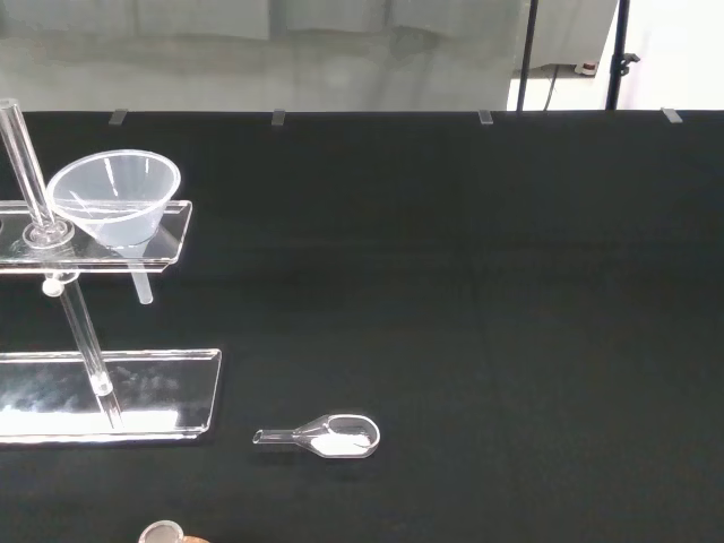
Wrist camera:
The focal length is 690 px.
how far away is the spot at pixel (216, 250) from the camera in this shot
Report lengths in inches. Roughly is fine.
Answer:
Close to 31 inches.
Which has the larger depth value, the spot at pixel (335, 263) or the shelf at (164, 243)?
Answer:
The spot at pixel (335, 263) is further.
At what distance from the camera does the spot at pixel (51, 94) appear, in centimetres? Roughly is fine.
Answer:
Roughly 129 centimetres.
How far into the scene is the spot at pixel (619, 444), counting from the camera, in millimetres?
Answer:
Close to 598 millimetres.
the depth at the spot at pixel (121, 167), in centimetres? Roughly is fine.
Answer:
52 centimetres, roughly.
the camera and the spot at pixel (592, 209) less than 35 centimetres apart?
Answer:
No.
